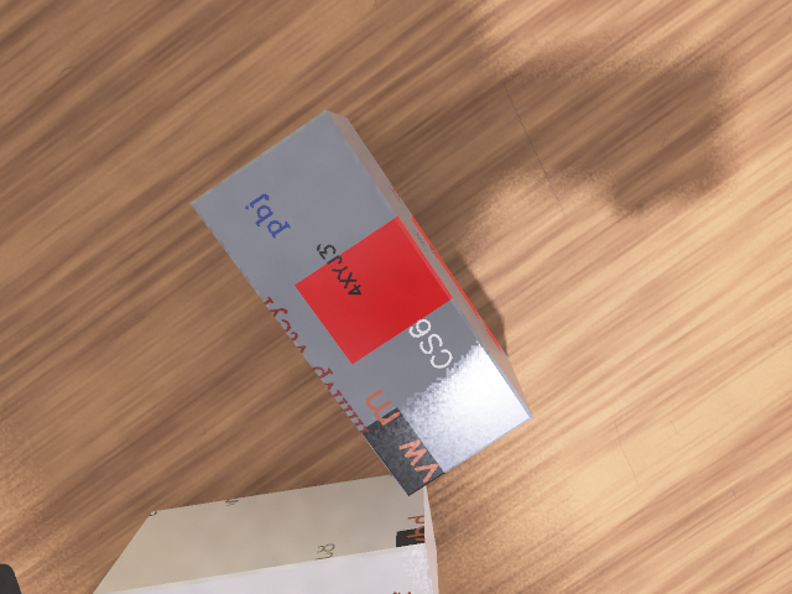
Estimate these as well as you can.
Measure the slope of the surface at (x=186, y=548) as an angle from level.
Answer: about 90°
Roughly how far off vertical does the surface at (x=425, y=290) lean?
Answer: about 90°
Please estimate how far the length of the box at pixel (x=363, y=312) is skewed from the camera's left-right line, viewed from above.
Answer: about 56°
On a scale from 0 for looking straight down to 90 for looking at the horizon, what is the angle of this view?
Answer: about 12°
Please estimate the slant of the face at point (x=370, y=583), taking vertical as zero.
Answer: about 90°
